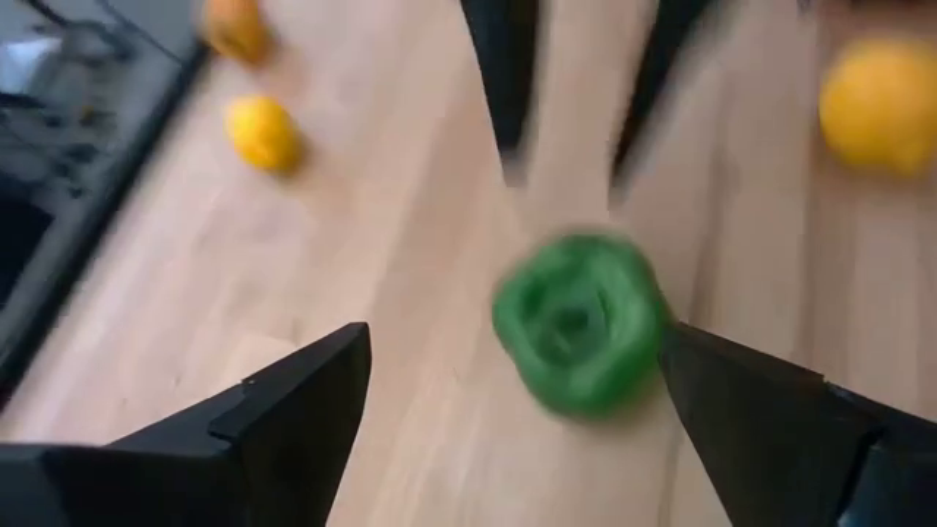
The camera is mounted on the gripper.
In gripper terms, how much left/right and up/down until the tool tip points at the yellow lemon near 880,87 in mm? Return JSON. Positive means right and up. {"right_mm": 179, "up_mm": 60}
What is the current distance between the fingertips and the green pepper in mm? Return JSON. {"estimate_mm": 88}
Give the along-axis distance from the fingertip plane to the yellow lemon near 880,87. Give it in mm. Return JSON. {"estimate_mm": 138}
